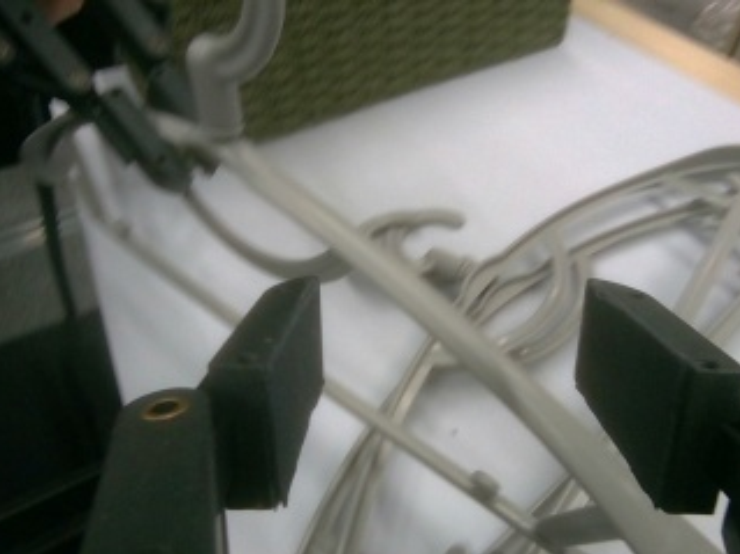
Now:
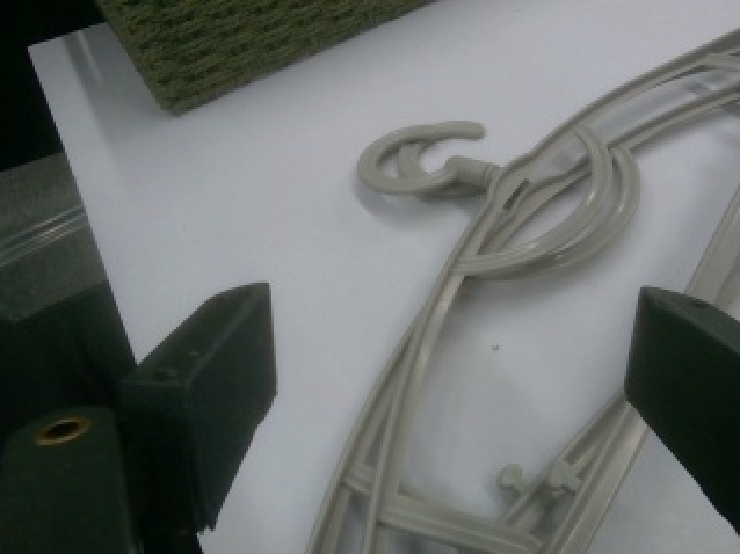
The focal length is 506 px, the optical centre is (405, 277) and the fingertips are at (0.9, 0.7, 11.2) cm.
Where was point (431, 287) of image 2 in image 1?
[405, 368]
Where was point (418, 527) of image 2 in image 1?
out of view
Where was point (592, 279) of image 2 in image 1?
[547, 373]
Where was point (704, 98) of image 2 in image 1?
[660, 213]
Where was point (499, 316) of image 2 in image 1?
[461, 404]
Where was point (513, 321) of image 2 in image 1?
[473, 409]
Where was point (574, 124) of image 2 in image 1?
[543, 228]
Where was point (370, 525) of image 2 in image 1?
out of view
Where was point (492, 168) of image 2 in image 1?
[468, 263]
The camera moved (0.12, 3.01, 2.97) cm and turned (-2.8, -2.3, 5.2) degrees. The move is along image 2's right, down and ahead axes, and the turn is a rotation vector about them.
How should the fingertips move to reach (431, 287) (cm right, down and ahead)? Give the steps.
In image 1: (405, 368)
Lens distortion: small
With the camera's turn undone = (405, 368) rotated by (2.8, 2.3, -5.2) degrees = (432, 342)
Shift in y = 342 − 287 = 55 px
Pixels from centre = 342 − 277 = 65 px
Depth = (focal length × move down − pixels from centre × move ahead) ÷ shift = (506 × 3.01 − 65 × 2.97) ÷ 55 = (1523.06 − 193.05) ÷ 55 = 1330.01 ÷ 55 = 24.2 cm
Right of the camera = (x − centre x) × depth ÷ focal length = (431 − 405) × 24.2 ÷ 506 = 1.2 cm
Down from the camera = (y − centre y) × depth ÷ focal length = (287 − 277) × 24.2 ÷ 506 = 0.5 cm
Offset = (right, down, depth) − fingertips = (1.2, 0.5, 24.2) − (0.9, 0.7, 11.2) = (0.3, -0.2, 13.0) cm
Is that point where the fingertips would close? no
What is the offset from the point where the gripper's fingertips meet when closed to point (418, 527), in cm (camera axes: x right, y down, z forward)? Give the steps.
In image 1: out of view, so can't triangulate
Depth ≈ 16.8 cm
Right of the camera = (x − centre x) × depth ÷ focal length = (418 − 405) × 16.8 ÷ 506 = 0.4 cm
Down from the camera = (y − centre y) × depth ÷ focal length = (527 − 277) × 16.8 ÷ 506 = 8.3 cm
Offset = (right, down, depth) − fingertips = (0.4, 8.3, 16.8) − (0.9, 0.7, 11.2) = (-0.5, 7.6, 5.6) cm
Is that point where the fingertips would close? no
